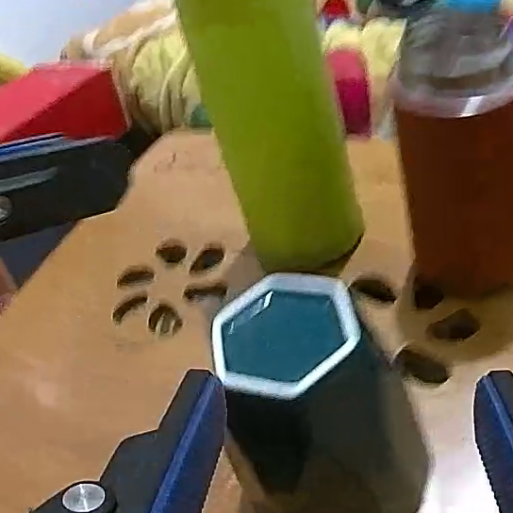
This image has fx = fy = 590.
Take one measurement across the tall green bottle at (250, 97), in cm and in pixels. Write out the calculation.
Physical span ~ 5.9 cm
Opposite edges: (206, 109), (330, 77)
Span in pixels = sqrt((330 - 206)**2 + (109 - 77)**2) = 128 px
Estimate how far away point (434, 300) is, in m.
0.286
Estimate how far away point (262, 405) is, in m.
0.153
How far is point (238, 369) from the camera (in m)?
0.162
